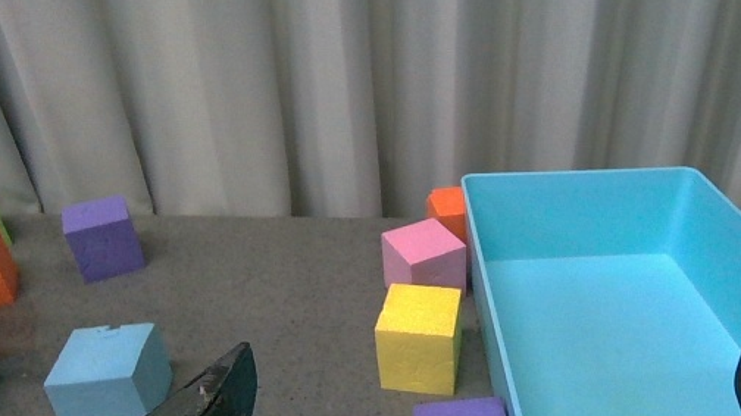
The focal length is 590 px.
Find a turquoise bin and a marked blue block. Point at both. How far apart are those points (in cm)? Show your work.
Turquoise bin: pixel (627, 282), depth ≈ 59.4 cm
Marked blue block: pixel (109, 375), depth ≈ 40.2 cm
Offset in the image plane ≈ 42.2 cm
Depth offset = 59.4 - 40.2 = 19.2 cm
Total distance = √(offset in the image plane² + depth offset²) = √(42.2² + 19.2²) = 46.4 cm
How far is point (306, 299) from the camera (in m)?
0.575
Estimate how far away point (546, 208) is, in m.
0.610
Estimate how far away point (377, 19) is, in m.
0.636
